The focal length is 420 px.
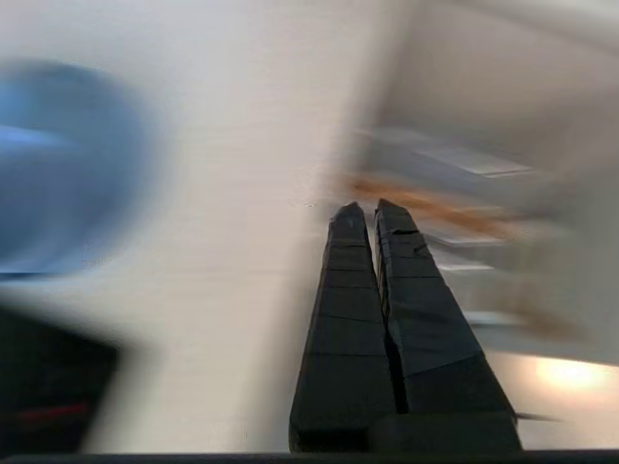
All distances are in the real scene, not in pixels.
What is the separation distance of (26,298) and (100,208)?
0.335 ft

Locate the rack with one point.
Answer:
(432,213)

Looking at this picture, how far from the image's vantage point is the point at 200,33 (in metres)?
0.41

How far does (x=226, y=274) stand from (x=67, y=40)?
11.54 inches

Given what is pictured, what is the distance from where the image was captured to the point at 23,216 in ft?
1.30

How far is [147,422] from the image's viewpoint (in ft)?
1.18

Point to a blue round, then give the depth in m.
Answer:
(39, 167), 0.402 m

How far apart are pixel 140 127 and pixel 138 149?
21mm

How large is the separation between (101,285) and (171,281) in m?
0.07

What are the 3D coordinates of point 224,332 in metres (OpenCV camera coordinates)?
(-0.072, 0.085, 0.356)

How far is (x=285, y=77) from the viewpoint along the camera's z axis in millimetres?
394

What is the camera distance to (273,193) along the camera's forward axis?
1.219 feet

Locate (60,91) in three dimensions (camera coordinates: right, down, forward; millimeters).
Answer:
(-243, -138, 419)

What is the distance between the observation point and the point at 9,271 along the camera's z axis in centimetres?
39.0

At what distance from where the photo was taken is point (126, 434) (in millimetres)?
358

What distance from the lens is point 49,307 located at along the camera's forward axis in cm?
38.0
